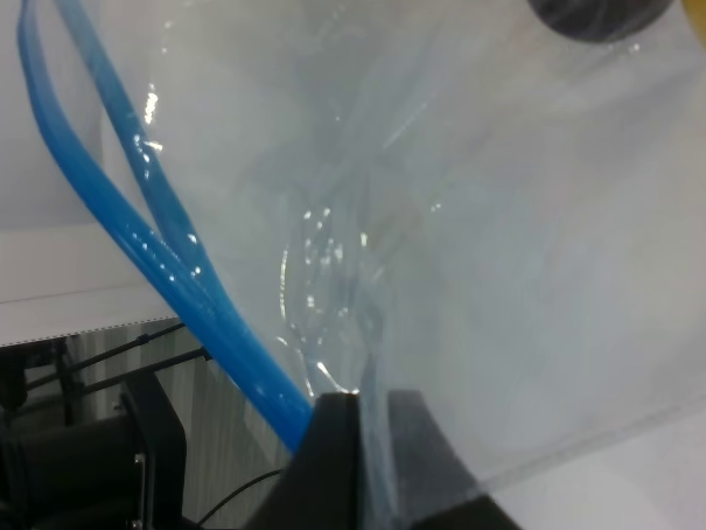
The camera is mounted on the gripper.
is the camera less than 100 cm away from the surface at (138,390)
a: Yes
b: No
a: Yes

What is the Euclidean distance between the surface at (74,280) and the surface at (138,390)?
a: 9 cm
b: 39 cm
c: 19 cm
b: 39 cm

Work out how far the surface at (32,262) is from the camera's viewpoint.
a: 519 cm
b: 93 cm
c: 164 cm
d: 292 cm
b: 93 cm

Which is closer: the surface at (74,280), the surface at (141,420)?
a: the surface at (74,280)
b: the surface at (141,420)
b: the surface at (141,420)

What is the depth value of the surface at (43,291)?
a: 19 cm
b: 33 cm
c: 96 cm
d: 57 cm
c: 96 cm

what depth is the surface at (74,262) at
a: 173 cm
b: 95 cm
b: 95 cm

